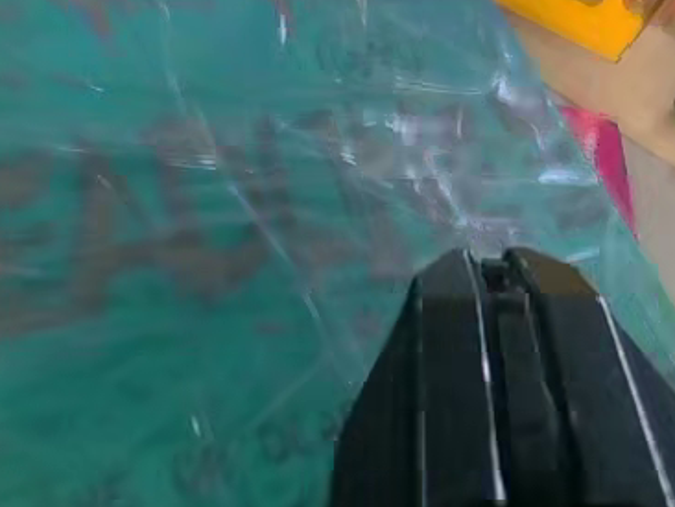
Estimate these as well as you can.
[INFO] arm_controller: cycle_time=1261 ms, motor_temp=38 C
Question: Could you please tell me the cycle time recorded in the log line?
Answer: 1261 ms

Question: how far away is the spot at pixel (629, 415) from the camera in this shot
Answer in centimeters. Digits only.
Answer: 6.3

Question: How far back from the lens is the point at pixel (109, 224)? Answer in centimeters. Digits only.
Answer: 11.8

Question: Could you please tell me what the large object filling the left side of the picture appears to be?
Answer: Shiny green plastic packaging

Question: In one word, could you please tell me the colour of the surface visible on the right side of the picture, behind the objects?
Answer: Beige

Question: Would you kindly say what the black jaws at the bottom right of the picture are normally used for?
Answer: Gripping and picking up objects

